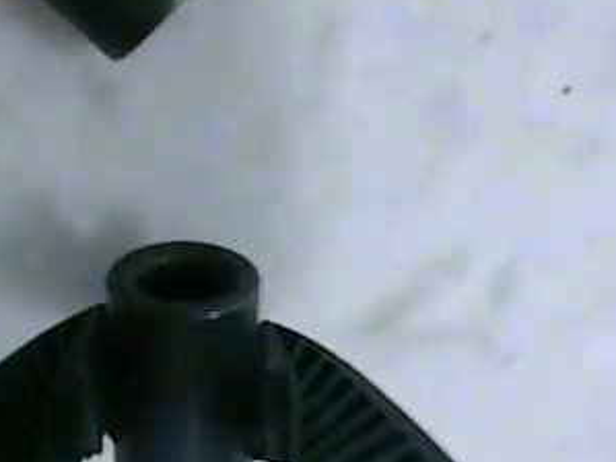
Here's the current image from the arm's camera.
Q1. Compute the depth of the spot at pixel x=437, y=159 in camera coordinates.
A1. 132 mm

Q2. Find which of the spot at pixel x=411, y=248 and the spot at pixel x=310, y=394 lies farther from the camera.
A2. the spot at pixel x=411, y=248

Q3. How far do you reckon the spot at pixel x=114, y=407 is from the spot at pixel x=437, y=159?
A3. 55 mm

Q4. How far is the spot at pixel x=310, y=394 located from the spot at pixel x=411, y=248?
A4. 34 mm

Q5. Give me the range from the camera to the spot at pixel x=373, y=223.
A5. 134 mm

Q6. what depth is the spot at pixel x=363, y=97 at
A6. 127 mm

